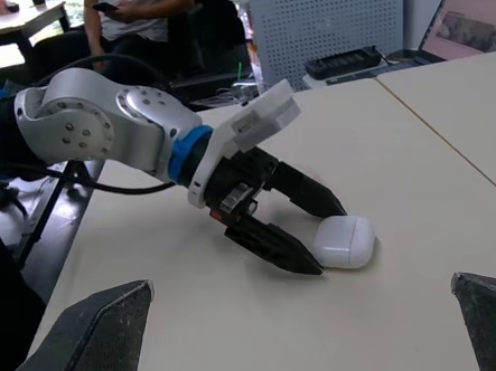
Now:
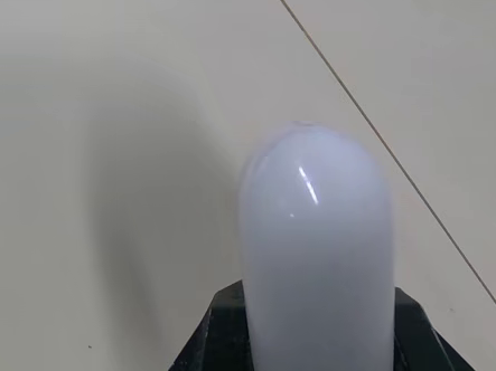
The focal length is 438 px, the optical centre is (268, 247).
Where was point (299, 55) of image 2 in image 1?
[434, 149]
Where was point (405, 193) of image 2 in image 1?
out of view
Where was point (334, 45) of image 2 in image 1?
[462, 137]
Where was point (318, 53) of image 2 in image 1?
[450, 145]
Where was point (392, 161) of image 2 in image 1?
out of view
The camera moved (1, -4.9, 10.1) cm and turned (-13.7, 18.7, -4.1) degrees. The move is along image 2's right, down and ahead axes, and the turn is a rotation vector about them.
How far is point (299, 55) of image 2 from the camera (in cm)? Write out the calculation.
Same point in image 1: (434, 149)
Lens distortion: small
Corrected for the turn = (434, 149) rotated by (13.7, -18.7, 4.1) degrees = (300, 49)
Shift in y = 49 - 55 = -6 px, too small to triangulate
Depth ≈ 34.9 cm
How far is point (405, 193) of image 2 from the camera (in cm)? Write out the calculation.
Same point in image 1: out of view, so can't triangulate
Depth ≈ 26.2 cm
